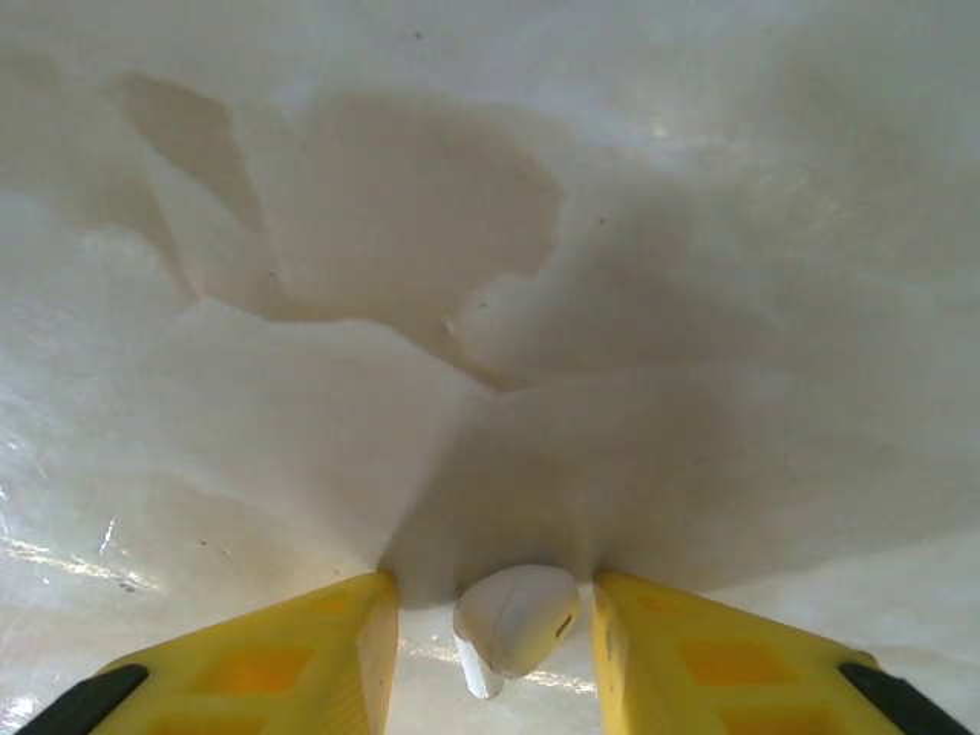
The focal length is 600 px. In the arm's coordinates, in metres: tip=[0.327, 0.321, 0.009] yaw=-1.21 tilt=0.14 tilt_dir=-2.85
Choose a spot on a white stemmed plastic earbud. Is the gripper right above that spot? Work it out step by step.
White stemmed plastic earbud: pixel (512, 619)
Going straight down, the gripper lands at: (494, 601)
Error right in the image ≈ 0.002 m
Error up in the image ≈ 0.006 m (as if seen from straight overhead; perspective puts the point's pixel below the landing spot)
Image right, in the arm's axes = (cos(yaw), sin(yaw)) = (cos(-1.21), sin(-1.21)) = (0.353, -0.936)
Image up, in the arm's axes = (-sin(yaw), cos(yaw)) = (0.936, 0.353)
Move = error right × image right + error up × image up = 0.002 × (0.353, -0.936) + 0.006 × (0.936, 0.353) = (0.006, 0.000) m
Goal = tip + move = (0.327, 0.321) + (0.006, 0.000) = (0.333, 0.321) m
Length of the move = √(0.006² + 0.000²) = 0.006 m
Lined up (within 0.02 m)? 0.006 < 0.02, so yes
